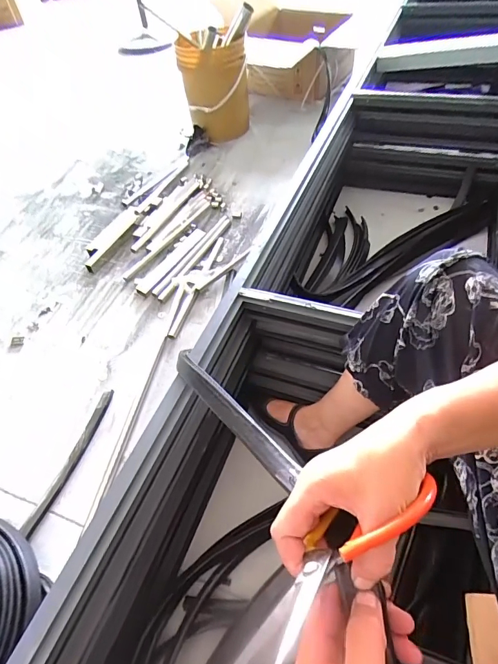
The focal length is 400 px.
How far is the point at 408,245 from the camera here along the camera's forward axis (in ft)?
4.008

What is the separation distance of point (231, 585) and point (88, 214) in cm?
138.9

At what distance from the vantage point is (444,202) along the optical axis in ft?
4.479

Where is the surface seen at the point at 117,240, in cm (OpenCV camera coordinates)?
(-47.0, -32.5, 141.0)

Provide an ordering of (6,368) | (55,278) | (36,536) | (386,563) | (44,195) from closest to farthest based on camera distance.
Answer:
1. (386,563)
2. (36,536)
3. (6,368)
4. (55,278)
5. (44,195)

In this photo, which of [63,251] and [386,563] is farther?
[63,251]

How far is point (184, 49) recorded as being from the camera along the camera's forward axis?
61.90 inches

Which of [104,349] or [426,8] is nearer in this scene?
[104,349]

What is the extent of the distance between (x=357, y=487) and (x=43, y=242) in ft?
5.144

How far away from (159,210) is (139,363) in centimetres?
69.6

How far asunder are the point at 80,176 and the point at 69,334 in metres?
0.881

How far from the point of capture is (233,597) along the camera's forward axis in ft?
2.309

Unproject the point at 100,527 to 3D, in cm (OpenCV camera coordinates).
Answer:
(-21.2, 27.9, 56.5)

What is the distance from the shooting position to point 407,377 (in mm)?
567

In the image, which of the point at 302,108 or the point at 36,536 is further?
the point at 302,108

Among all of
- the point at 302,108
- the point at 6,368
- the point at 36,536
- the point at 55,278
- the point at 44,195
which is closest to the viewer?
the point at 36,536

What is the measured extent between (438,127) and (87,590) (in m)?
1.457

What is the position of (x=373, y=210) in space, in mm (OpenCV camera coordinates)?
(437, -428, 1391)

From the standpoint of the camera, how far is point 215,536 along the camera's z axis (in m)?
0.821

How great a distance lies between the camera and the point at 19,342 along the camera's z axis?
3.834 ft

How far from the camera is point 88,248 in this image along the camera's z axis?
53.98 inches

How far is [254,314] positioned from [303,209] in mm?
494

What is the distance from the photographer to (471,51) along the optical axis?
1.327 m
